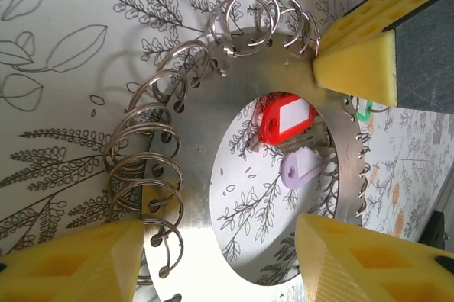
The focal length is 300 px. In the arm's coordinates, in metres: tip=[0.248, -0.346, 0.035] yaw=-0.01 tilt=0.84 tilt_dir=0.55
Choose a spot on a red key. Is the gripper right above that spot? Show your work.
Red key: at (286, 119)
Going straight down, the gripper lands at: (180, 212)
Gap right in the image ≈ 0.061 m
Gap up in the image ≈ 0.032 m
Image right, in the arm's axes = (cos(yaw), sin(yaw)) = (cos(-0.01), sin(-0.01)) = (1.000, -0.010)
Image up, in the arm's axes = (-sin(yaw), cos(yaw)) = (0.010, 1.000)
Move = gap right * image right + gap up * image up = 0.061 * (1.000, -0.010) + 0.032 * (0.010, 1.000) = (0.061, 0.031) m
Goal = tip + move = (0.248, -0.346) + (0.061, 0.031) = (0.309, -0.315) m
Distance to move = sqrt(0.061^2 + 0.031^2) = 0.068 m
Lined up (within 0.02 m)? 0.068 >= 0.02, so no
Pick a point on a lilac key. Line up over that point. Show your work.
Lilac key: at (301, 167)
Going straight down, the gripper lands at: (180, 212)
Gap right in the image ≈ 0.083 m
Gap up in the image ≈ 0.004 m
Image right, in the arm's axes = (cos(yaw), sin(yaw)) = (cos(-0.01), sin(-0.01)) = (1.000, -0.010)
Image up, in the arm's axes = (-sin(yaw), cos(yaw)) = (0.010, 1.000)
Move = gap right * image right + gap up * image up = 0.083 * (1.000, -0.010) + 0.004 * (0.010, 1.000) = (0.083, 0.003) m
Goal = tip + move = (0.248, -0.346) + (0.083, 0.003) = (0.331, -0.343) m
Distance to move = sqrt(0.083^2 + 0.003^2) = 0.083 m
Already lined up (within 0.02 m)? 0.083 >= 0.02, so no
